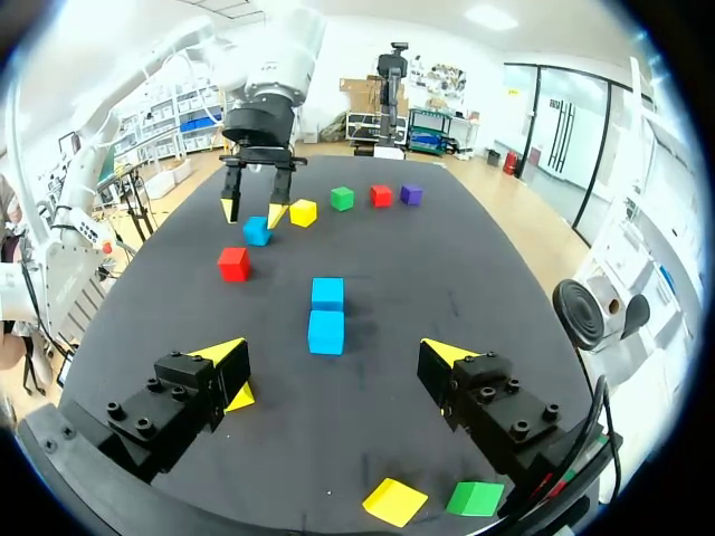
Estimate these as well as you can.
Tell me the distance between the camera and the spot at (211,165). ~3.02m
What's the distance to the spot at (480,225) from the camera position? ~0.40m
Find the distance between the spot at (215,137) and the camera. ~3.65m
Estimate the camera's range to the spot at (325,112). ~3.57m
Kindly provide the distance between the spot at (215,137) and the spot at (266,375). ~4.87m
At what distance from the camera does the spot at (493,160) appear? ~3.62m
